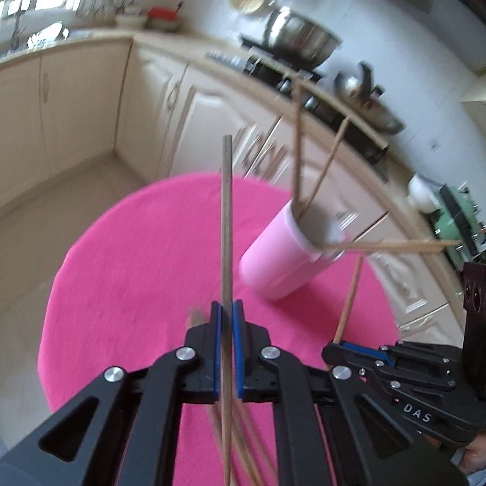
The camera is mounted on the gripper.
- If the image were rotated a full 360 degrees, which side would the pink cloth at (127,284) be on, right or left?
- left
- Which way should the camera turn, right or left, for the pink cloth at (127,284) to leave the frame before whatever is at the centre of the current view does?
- right
